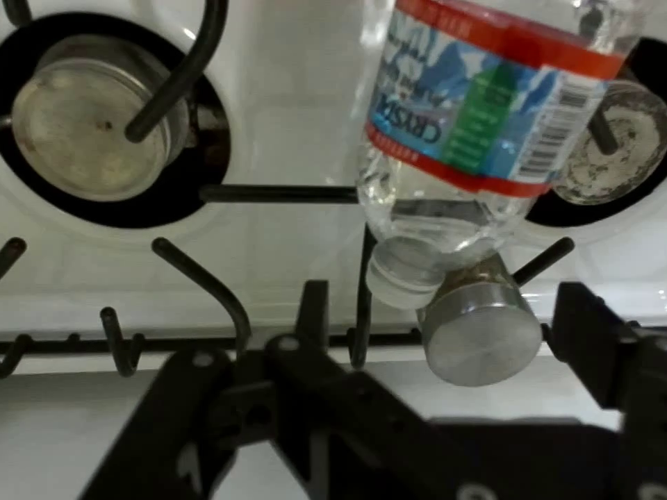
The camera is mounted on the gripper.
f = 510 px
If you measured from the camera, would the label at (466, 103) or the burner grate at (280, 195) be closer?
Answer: Going with the label.
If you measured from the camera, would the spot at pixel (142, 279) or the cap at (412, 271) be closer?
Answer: Going with the cap at (412, 271).
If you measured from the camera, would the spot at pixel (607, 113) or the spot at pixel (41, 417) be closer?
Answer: Going with the spot at pixel (607, 113).
